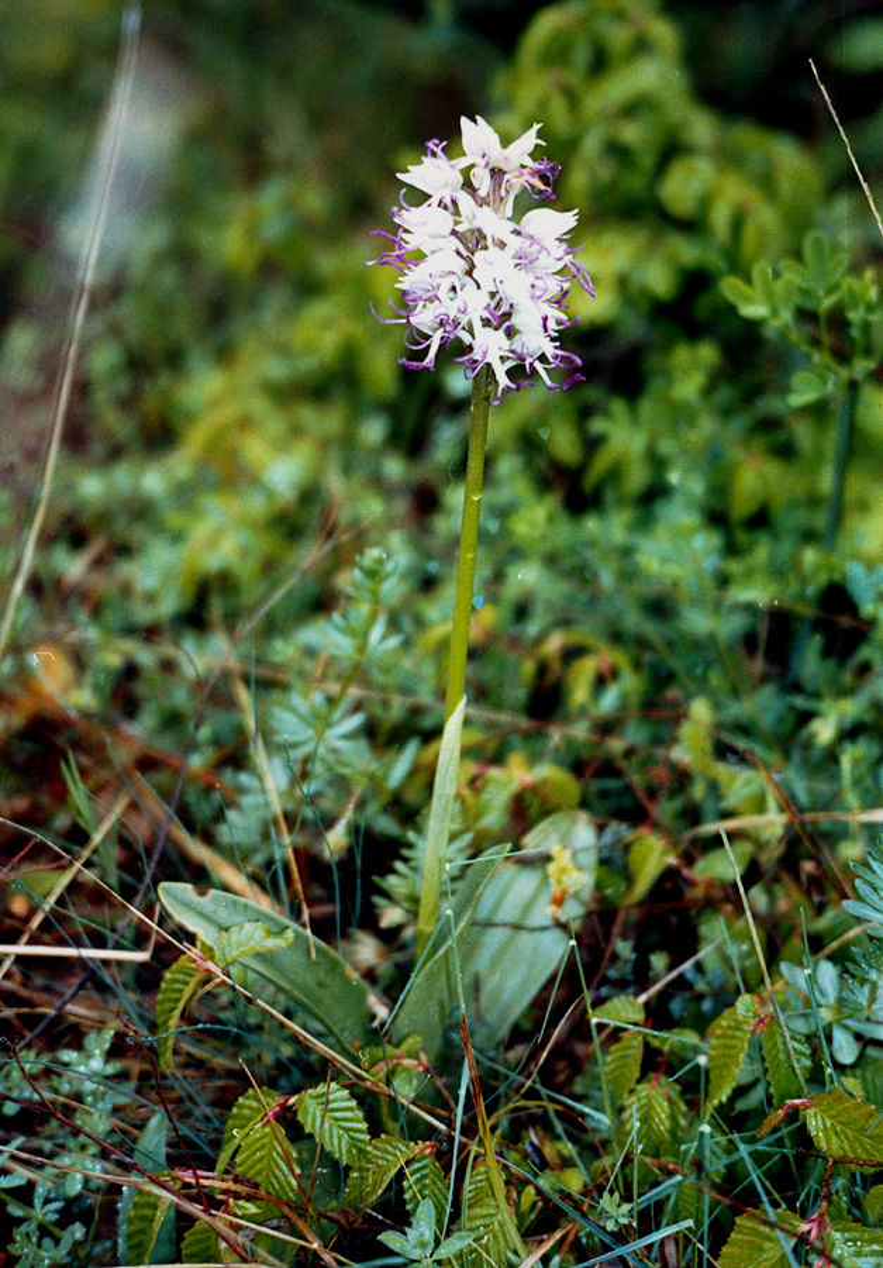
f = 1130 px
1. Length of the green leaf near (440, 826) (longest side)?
6.4 centimetres
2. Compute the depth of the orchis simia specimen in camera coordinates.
25.1 centimetres
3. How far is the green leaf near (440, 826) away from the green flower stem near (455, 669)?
3.9 centimetres
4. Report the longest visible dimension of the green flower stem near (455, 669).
14.3 centimetres
